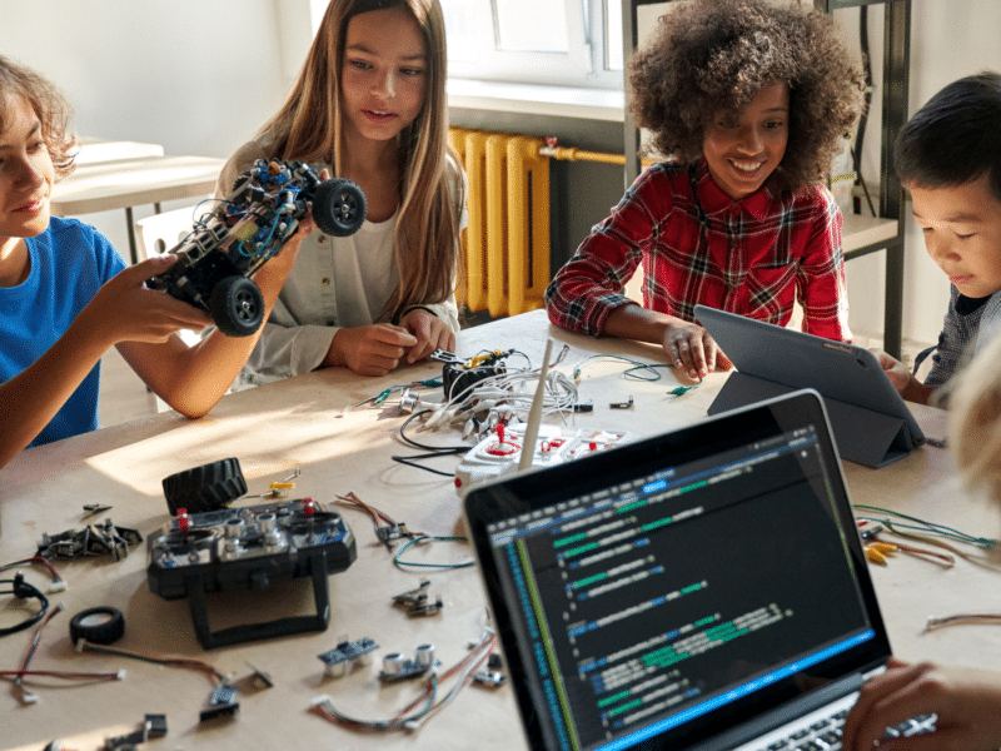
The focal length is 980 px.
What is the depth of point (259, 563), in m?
0.863
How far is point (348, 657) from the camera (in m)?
0.794
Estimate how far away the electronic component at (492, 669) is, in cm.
77.0
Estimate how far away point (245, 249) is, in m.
1.208
